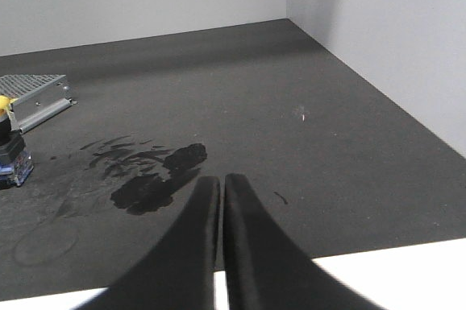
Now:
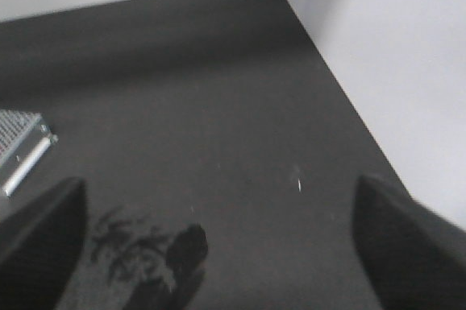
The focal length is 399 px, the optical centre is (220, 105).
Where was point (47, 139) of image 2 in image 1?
[67, 101]
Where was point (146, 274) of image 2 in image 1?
[141, 172]
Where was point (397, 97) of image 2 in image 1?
[394, 25]
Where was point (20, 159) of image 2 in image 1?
[39, 106]
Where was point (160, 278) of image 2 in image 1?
[155, 174]
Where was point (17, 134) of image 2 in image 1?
[41, 85]
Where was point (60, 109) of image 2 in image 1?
[84, 89]
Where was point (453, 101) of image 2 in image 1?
out of view
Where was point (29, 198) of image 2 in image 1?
[40, 134]
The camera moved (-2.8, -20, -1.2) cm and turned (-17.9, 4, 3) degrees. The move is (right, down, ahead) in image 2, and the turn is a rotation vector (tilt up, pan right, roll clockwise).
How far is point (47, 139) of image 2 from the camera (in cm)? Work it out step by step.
Same point in image 1: (67, 101)
Lens distortion: small
With the camera's turn undone = (67, 101) rotated by (17.9, -4, -3) degrees = (22, -21)
Shift in y = -21 - 139 = -160 px
Pixels from centre = -21 - 105 = -126 px
Depth = (focal length * move down - pixels from centre * move ahead) / shift = (399 * (-20) - (-126) * (-1.2)) / (-160) = (-7980 - 151.2) / (-160) = -8131.2 / (-160) = 50.8 cm
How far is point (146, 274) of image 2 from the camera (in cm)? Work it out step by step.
Same point in image 1: (141, 172)
Lens distortion: small
With the camera's turn undone = (141, 172) rotated by (17.9, -4, -3) degrees = (112, 51)
Shift in y = 51 - 274 = -223 px
Pixels from centre = 51 - 105 = -54 px
Depth = (focal length * move down - pixels from centre * move ahead) / shift = (399 * (-20) - (-54) * (-1.2)) / (-223) = (-7980 - 64.8) / (-223) = -8044.8 / (-223) = 36.1 cm
